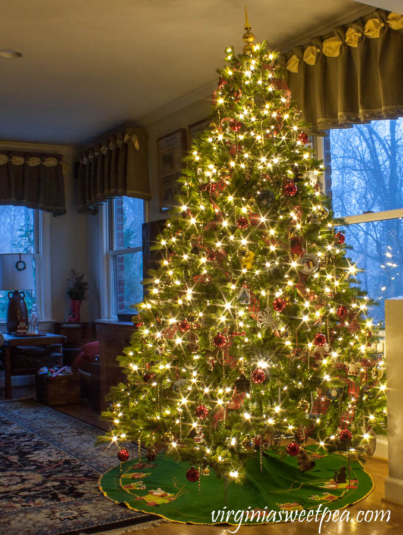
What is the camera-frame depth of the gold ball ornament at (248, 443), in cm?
278.1
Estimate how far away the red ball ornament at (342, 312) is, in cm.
284.6
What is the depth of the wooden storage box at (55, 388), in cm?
517.2
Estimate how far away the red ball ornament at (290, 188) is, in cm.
280.5
